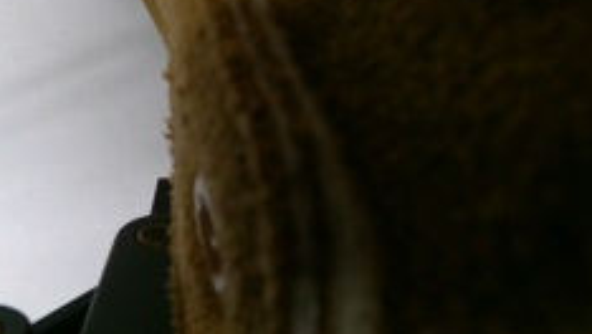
**What's the camera depth reading for point (92, 266)?**
0.185 m

**Camera-to-point (74, 188) range?**
0.175 m

**Checking: how far is point (120, 67) from my camera right now?**
0.164 m

**What is the distance between the camera and point (110, 79)?**
0.165 m

